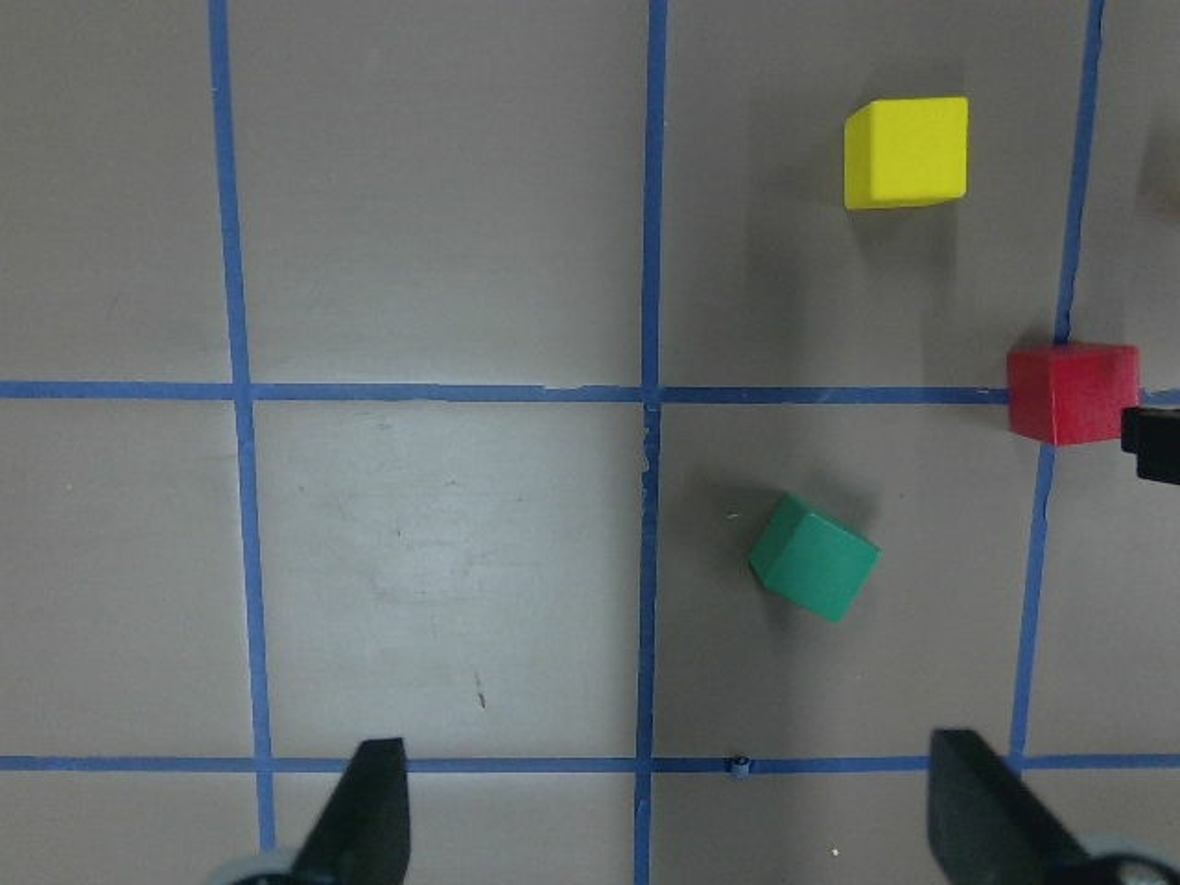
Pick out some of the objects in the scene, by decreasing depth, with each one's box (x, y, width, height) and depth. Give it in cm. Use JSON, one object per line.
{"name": "green cube", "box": [749, 496, 130, 125], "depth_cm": 46.9}
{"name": "yellow cube", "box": [844, 96, 124, 112], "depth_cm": 43.4}

